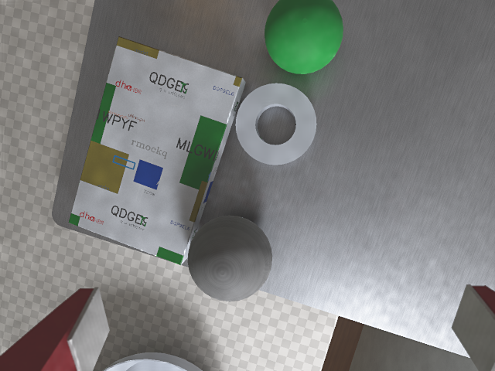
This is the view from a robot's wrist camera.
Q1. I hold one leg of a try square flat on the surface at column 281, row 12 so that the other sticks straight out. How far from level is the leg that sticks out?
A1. Approx. 52°

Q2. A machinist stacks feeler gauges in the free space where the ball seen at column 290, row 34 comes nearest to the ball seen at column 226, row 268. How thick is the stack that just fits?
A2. Approx. 12 centimeters

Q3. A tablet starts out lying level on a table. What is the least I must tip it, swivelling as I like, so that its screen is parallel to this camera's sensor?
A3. Approx. 10°

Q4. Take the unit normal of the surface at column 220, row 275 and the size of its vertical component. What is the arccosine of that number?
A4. Approx. 7°

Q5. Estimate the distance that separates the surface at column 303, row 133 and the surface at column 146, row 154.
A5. Approx. 13 centimeters

